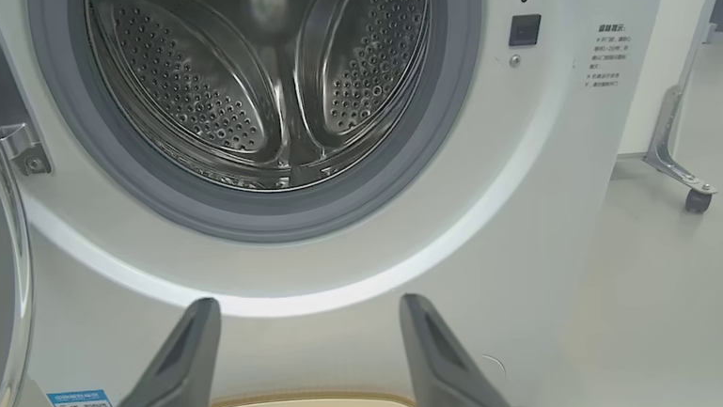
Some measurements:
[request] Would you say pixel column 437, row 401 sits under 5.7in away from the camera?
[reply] yes
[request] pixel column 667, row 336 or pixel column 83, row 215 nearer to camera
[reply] pixel column 83, row 215
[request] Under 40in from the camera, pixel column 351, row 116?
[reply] yes
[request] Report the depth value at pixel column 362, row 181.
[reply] 16.3in
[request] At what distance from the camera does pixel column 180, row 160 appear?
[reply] 15.8in
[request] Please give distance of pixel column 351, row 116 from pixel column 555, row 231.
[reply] 8.6in
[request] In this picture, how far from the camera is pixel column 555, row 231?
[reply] 17.8in
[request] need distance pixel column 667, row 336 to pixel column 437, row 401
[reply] 32.3in
